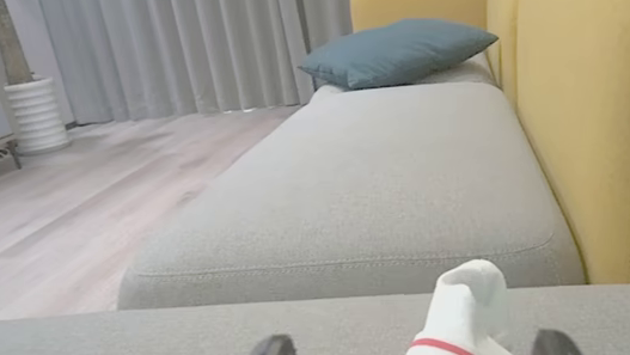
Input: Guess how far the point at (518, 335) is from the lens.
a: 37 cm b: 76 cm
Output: a
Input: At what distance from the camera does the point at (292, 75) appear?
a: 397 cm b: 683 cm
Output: a
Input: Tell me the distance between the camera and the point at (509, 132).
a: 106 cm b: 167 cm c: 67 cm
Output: a
